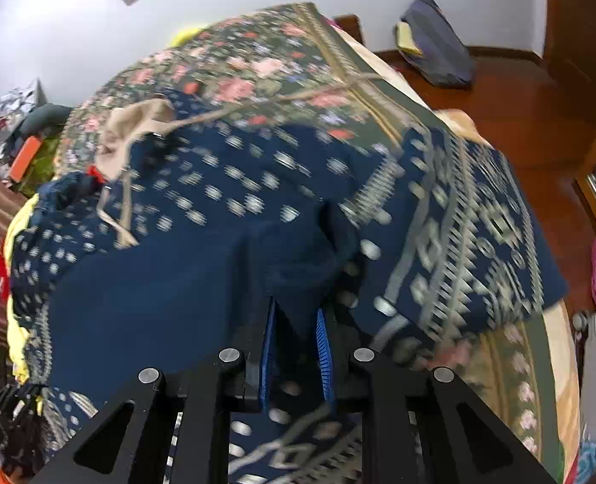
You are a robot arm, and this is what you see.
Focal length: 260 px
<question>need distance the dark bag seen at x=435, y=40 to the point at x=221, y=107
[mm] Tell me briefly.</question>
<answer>About 1103 millimeters, straight-line.</answer>
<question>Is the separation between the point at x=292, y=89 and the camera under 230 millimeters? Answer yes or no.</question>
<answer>no</answer>
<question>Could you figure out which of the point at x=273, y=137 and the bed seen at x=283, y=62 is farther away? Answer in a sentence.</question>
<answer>That's the bed seen at x=283, y=62.</answer>
